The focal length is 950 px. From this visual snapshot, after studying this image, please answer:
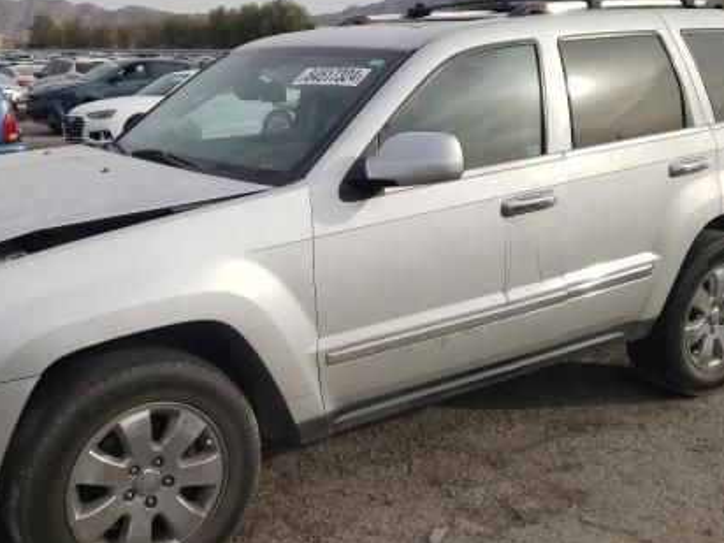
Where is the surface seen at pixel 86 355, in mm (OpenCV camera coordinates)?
(-814, 250, 2777)

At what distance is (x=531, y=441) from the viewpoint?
13.7 feet

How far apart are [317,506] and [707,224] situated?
2.29m

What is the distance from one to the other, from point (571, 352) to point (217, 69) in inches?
81.3

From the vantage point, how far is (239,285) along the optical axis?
297 cm

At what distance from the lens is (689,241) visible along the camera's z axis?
4.36 meters

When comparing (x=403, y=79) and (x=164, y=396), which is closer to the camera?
(x=164, y=396)

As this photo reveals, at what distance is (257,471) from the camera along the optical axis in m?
3.10

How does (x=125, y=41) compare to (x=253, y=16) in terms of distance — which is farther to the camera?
(x=125, y=41)

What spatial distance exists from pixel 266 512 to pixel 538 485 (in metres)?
1.08

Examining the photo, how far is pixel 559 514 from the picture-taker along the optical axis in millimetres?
3546

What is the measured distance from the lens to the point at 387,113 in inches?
135

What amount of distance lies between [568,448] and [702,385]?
0.93 meters

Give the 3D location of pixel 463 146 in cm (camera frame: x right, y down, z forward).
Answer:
(38, -47, 361)

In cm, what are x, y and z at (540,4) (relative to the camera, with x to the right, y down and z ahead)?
(77, -115, 420)

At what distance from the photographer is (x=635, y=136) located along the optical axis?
13.6 ft

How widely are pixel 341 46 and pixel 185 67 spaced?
1478 cm

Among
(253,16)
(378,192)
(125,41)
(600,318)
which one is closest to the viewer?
(378,192)

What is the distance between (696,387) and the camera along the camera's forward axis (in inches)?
182

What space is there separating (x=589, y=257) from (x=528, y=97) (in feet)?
2.29

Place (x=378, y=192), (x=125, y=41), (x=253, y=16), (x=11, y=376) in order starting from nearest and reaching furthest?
(x=11, y=376), (x=378, y=192), (x=253, y=16), (x=125, y=41)

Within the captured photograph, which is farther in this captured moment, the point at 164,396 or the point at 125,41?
the point at 125,41

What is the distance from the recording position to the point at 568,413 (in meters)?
4.49
